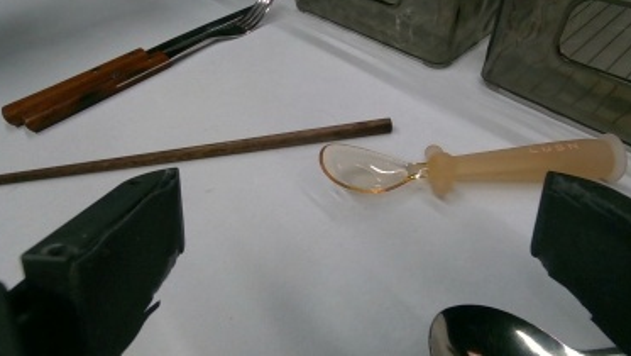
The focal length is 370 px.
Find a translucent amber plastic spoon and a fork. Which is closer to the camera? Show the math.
Translucent amber plastic spoon: pixel (362, 170), depth ≈ 18.0 cm
Fork: pixel (54, 104), depth ≈ 23.7 cm
Comparison: 18.0 < 23.7
Answer: translucent amber plastic spoon
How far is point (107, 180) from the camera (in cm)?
19.8
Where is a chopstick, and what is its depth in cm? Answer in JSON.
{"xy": [371, 127], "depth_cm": 19.7}
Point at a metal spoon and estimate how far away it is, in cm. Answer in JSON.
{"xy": [476, 329], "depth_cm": 11.0}
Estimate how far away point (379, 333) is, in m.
0.128
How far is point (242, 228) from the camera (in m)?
0.166
